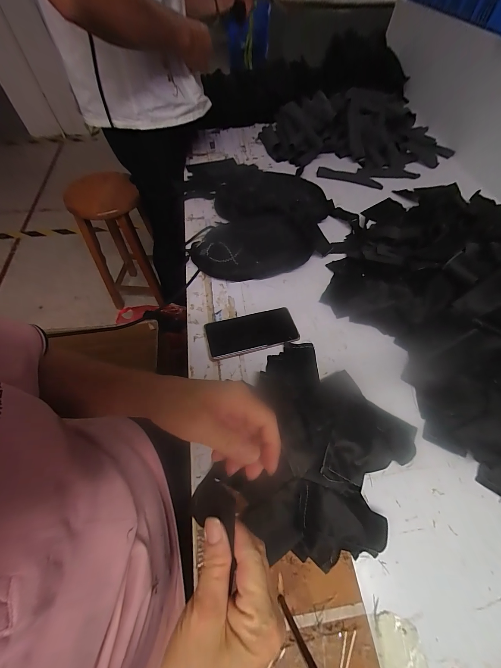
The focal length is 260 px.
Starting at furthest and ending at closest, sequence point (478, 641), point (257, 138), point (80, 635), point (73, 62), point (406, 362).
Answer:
point (257, 138) → point (73, 62) → point (406, 362) → point (478, 641) → point (80, 635)

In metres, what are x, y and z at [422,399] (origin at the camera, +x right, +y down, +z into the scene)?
(0.274, 0.105, 0.412)

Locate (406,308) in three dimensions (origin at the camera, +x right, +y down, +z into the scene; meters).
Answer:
(0.292, -0.047, 0.485)

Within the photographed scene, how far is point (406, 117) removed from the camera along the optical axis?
0.770m

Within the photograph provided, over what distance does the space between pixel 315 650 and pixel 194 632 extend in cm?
20.8

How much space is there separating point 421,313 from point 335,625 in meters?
0.458

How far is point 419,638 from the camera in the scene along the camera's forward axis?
11.02 inches

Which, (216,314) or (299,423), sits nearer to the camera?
(299,423)

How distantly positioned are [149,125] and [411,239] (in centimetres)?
68.9

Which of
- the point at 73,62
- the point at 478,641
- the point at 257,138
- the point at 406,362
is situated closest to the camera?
the point at 478,641

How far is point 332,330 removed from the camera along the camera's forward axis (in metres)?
0.489

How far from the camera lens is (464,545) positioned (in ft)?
1.058

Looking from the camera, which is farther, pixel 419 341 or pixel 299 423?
pixel 419 341

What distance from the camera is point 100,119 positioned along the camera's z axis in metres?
0.654

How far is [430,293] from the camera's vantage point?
482 millimetres

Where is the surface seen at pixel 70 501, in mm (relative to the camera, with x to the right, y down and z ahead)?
(-153, 142, 220)

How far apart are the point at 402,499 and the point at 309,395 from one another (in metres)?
0.177

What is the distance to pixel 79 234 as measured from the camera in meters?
1.891

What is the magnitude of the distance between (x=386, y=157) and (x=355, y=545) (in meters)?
0.980

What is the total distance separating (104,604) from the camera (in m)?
0.214

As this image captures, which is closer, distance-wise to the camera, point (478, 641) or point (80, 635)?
point (80, 635)

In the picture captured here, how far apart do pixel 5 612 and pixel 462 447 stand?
49.3 centimetres

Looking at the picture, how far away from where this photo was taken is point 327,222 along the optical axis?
2.132 feet
